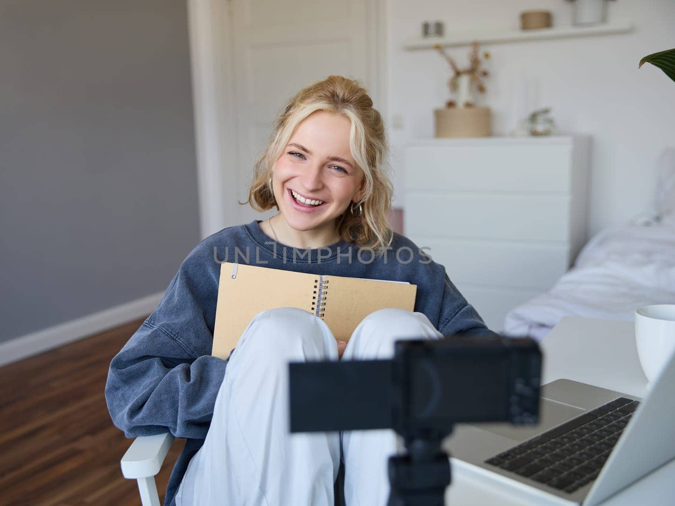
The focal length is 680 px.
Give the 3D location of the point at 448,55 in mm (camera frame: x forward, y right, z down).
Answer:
(3556, 577, -1022)

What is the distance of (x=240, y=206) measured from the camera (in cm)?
440

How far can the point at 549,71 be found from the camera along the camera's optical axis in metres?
3.38

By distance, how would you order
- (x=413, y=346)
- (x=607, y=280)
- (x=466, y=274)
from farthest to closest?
(x=466, y=274) → (x=607, y=280) → (x=413, y=346)

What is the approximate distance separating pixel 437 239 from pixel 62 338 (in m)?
1.89

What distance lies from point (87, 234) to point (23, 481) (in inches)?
64.4

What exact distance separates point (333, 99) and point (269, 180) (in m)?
0.24

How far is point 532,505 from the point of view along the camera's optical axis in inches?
25.7

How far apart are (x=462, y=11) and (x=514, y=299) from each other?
4.92ft

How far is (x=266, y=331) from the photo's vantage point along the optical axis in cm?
82

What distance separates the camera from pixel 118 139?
3.58 meters

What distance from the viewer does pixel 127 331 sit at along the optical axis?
3.52 m

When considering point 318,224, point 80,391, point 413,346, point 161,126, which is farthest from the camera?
point 161,126

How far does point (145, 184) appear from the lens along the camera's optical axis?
149 inches

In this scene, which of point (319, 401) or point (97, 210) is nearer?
point (319, 401)

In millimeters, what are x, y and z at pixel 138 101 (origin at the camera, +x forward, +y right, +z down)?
(3707, -1088, -829)

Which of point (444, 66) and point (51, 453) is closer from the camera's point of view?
point (51, 453)

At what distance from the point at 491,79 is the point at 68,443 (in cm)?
258

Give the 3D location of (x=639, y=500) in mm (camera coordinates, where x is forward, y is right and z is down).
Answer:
(645, 282, 231)

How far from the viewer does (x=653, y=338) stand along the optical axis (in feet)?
3.06

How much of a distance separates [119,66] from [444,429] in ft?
11.7

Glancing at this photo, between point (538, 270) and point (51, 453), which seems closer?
point (51, 453)

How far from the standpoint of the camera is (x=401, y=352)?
0.37m
